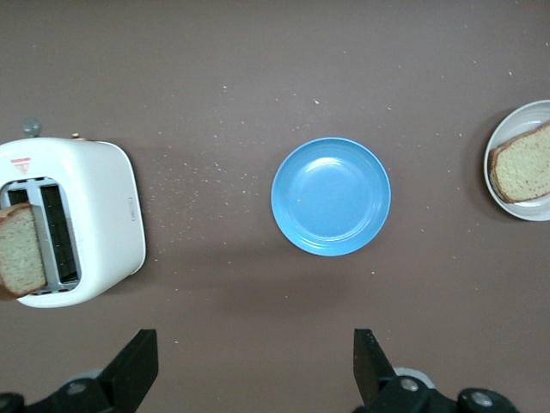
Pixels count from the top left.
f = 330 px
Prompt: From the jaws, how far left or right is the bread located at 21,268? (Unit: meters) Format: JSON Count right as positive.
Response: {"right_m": -0.297}

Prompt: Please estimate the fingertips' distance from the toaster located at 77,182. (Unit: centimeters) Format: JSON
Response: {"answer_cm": 36.4}

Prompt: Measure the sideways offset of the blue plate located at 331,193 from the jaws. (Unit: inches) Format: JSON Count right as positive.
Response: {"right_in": 3.9}

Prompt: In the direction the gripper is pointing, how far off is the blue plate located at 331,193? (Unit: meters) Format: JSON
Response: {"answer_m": 0.409}

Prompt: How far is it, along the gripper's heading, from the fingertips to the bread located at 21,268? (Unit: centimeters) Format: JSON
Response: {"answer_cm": 23.0}

